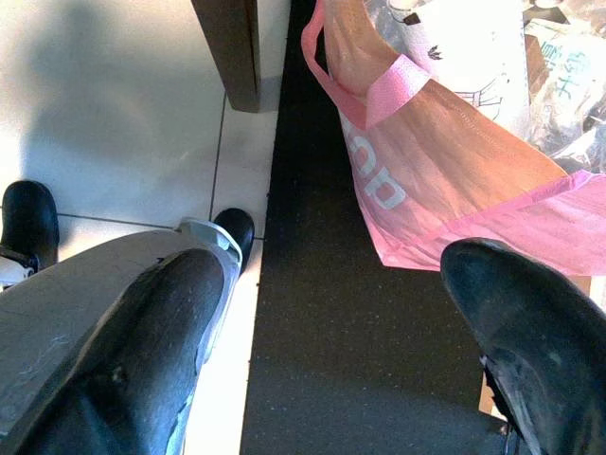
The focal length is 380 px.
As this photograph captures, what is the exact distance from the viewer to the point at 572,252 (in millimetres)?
273

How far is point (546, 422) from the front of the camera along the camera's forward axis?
66mm

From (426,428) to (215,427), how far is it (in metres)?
0.332

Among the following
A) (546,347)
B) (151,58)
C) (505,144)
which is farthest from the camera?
(151,58)

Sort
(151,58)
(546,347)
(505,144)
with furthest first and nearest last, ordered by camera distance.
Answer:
(151,58) > (505,144) > (546,347)

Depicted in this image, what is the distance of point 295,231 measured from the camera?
600 millimetres

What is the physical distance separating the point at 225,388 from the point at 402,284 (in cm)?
32.2

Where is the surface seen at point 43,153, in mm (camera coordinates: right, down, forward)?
(-393, -105, 578)

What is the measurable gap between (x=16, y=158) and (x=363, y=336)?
1.946 feet

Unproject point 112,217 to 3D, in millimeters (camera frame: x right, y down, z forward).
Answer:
(-294, -8, 591)

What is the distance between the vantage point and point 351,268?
59.7cm

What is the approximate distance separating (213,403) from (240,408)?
0.044m

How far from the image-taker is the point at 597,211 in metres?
0.221

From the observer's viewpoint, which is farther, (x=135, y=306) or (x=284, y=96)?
(x=284, y=96)

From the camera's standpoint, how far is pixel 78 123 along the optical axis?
57.8 centimetres

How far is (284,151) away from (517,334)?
553 mm

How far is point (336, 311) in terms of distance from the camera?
596 millimetres

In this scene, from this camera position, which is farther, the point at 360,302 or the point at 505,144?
the point at 360,302

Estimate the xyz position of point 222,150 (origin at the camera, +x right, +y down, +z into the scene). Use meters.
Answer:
(-0.123, -0.112, 0.595)

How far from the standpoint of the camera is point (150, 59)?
1.923 feet

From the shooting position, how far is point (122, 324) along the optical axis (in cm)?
6.5

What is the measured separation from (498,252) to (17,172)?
2.269 feet

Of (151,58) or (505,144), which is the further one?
(151,58)
